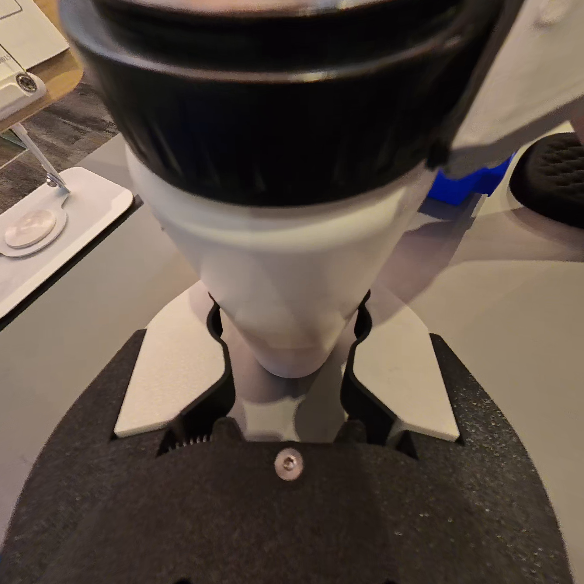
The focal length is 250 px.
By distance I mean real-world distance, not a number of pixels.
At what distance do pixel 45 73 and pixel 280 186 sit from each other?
33.3 centimetres

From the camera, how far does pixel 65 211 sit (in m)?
0.332

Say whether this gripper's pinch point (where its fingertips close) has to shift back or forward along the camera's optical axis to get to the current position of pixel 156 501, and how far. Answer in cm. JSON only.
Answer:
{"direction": "back", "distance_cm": 10.0}

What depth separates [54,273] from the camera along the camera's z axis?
0.956ft

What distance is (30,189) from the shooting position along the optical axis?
5.325 feet

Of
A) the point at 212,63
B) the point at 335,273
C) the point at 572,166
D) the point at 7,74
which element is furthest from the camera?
the point at 572,166

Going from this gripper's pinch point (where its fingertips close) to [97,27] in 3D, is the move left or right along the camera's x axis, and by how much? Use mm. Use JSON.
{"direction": "left", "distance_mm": 23}

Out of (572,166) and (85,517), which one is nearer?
(85,517)

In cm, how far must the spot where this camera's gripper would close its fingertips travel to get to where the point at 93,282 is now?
26.1

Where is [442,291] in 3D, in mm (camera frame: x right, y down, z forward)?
(140, 0, 228)

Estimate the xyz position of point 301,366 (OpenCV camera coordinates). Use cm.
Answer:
(0.5, 4.2, 13.9)

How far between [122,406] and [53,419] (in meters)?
0.236

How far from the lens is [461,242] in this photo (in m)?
0.249

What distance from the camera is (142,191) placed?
0.178 feet

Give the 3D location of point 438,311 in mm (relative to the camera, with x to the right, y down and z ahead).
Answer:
(131, 18, 219)

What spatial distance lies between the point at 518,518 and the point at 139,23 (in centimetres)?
9.6

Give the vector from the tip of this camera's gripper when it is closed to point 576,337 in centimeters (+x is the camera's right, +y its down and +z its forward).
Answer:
(23.0, 4.5, 5.3)

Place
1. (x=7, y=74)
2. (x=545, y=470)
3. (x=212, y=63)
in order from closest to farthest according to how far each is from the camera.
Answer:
(x=212, y=63)
(x=545, y=470)
(x=7, y=74)

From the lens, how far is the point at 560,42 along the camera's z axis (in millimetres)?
33

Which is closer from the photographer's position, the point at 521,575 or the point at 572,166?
the point at 521,575

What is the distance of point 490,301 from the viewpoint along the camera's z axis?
0.219 meters

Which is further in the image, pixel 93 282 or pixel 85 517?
pixel 93 282

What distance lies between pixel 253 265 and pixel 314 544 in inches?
1.97

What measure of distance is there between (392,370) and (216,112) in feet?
0.247

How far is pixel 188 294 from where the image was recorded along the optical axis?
0.107 m

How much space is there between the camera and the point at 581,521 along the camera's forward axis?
5.92 inches

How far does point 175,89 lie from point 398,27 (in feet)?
0.084
